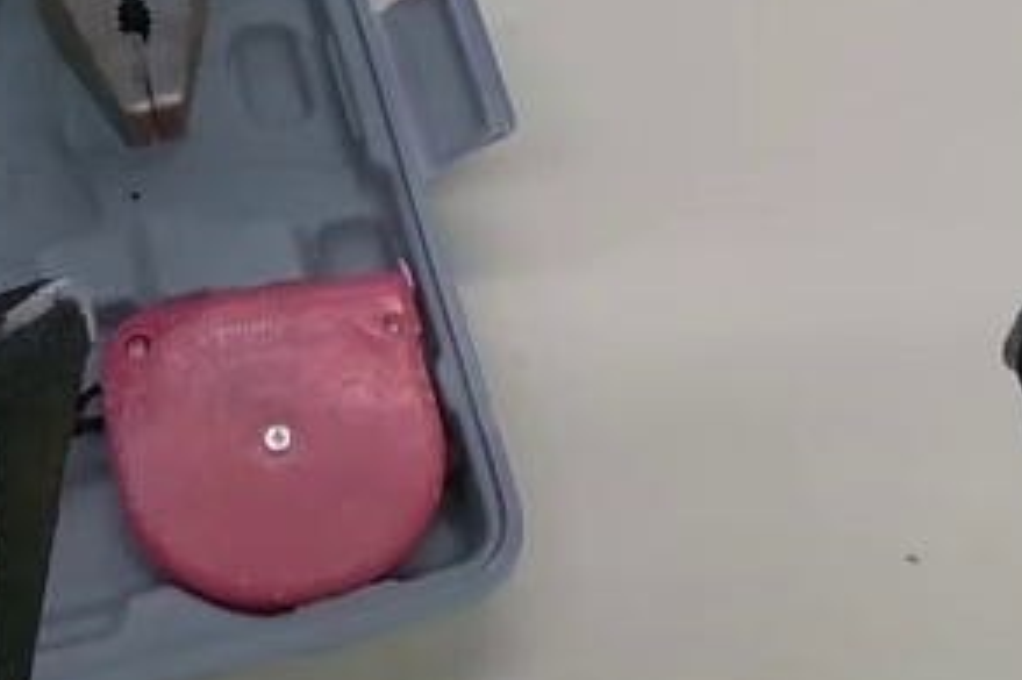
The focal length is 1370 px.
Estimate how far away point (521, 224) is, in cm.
28.3
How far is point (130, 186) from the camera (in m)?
0.261
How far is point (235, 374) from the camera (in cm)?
23.3
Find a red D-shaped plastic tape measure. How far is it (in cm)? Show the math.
Location: (270, 413)
Edges: (119, 479), (436, 411)
Size in pixels = √((436 - 119)² + (479 - 411)²) = 324 px
Actual size ≈ 5.4 cm
Distance = focal length · actual size / size in pixels = 1370 · 5.4 / 324 = 22.8 cm
